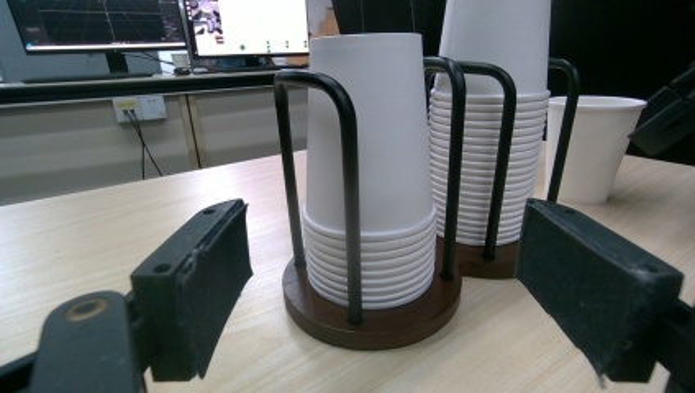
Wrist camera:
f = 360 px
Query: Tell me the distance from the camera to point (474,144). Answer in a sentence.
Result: The camera is 8.6 inches from point (474,144).
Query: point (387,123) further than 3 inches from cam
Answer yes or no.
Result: yes
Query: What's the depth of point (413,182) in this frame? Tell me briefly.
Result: 6.8 inches from the camera.
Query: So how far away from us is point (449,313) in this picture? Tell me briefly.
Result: About 7.4 inches.
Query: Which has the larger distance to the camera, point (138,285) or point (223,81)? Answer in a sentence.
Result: It's point (223,81).
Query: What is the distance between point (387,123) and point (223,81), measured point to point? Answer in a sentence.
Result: It's about 52.9 inches.
